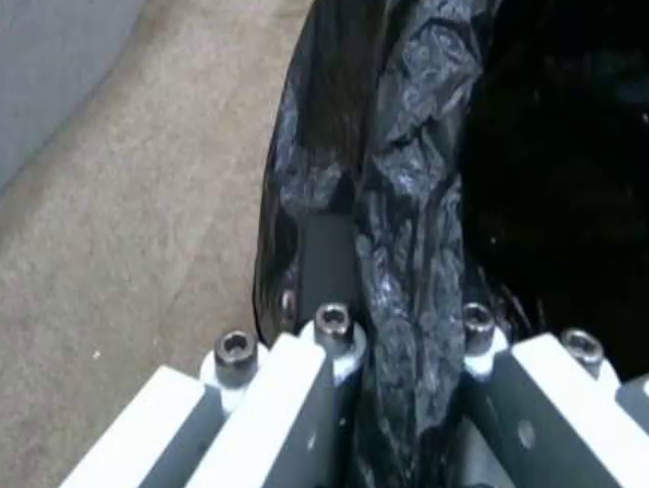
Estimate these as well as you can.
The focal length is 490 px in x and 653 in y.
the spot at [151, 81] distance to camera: 58cm.
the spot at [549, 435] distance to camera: 8cm.
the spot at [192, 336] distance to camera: 46cm.
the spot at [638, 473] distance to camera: 6cm.
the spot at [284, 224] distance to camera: 13cm.
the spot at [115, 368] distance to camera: 43cm.
